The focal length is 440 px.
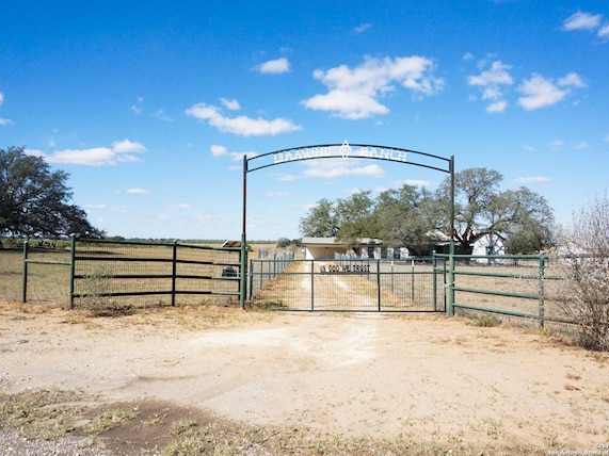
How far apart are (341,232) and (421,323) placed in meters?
60.0

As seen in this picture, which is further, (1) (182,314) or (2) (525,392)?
(1) (182,314)

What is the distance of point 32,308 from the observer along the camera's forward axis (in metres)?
11.3

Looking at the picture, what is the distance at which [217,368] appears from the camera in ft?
22.1

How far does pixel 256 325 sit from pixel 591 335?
22.3ft

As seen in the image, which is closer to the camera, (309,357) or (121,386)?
(121,386)

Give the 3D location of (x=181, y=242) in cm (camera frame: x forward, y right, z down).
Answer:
(1391, -390, 46)

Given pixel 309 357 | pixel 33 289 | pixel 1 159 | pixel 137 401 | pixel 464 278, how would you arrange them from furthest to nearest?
pixel 1 159 → pixel 464 278 → pixel 33 289 → pixel 309 357 → pixel 137 401

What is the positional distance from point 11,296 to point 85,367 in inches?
335

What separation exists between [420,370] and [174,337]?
4.94m

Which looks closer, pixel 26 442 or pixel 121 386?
pixel 26 442

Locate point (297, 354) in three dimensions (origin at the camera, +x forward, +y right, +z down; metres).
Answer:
(7.67, -0.13, 2.21)

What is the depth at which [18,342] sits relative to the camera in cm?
801

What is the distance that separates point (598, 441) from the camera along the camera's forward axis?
4328mm

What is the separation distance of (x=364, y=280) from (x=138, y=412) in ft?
77.7

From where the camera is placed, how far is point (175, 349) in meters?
7.81

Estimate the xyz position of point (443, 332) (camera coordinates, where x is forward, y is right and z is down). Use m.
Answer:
(9.77, 3.07, 2.33)

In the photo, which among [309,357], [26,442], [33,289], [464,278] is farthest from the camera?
[464,278]

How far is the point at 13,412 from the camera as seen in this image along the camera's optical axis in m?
4.77

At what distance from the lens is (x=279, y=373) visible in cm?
648

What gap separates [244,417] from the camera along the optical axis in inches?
190

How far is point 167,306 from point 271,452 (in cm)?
915

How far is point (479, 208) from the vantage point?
189 ft
